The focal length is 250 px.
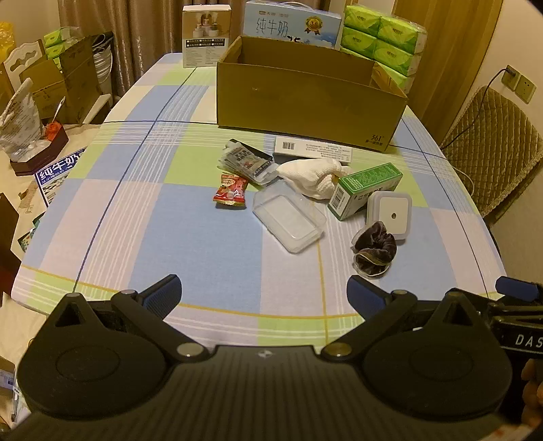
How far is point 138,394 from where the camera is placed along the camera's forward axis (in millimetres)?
40

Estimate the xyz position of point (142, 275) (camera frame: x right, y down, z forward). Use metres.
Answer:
(-0.139, 0.068, 0.258)

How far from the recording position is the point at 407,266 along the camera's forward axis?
0.999 feet

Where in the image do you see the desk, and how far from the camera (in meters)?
(203, 237), 0.301 meters

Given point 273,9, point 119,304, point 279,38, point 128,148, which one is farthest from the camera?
point 279,38

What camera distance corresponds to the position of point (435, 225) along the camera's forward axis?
14.11 inches

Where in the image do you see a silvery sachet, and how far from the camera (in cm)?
(246,163), 36.1 cm

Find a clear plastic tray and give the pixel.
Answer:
(288, 216)

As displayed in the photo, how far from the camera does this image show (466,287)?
287 mm

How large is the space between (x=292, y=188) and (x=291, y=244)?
0.099 meters

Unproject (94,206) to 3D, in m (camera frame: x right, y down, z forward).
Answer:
(-0.247, -0.015, 0.308)

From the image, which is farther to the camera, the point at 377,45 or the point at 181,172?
the point at 377,45

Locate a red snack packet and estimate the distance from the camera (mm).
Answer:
(231, 190), 330 mm

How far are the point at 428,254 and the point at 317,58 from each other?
1.584 ft

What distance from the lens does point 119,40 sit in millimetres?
1135

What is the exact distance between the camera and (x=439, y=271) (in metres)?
0.302

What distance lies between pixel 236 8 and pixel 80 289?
1622mm

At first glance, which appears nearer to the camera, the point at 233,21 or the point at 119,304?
the point at 119,304

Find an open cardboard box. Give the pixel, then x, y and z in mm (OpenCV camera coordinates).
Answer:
(305,101), at (69, -193, 394)

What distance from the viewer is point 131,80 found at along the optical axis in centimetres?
140.5

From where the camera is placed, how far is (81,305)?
0.069 m

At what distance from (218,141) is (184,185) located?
0.389ft

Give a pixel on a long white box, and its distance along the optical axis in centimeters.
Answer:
(314, 149), 38.2 centimeters
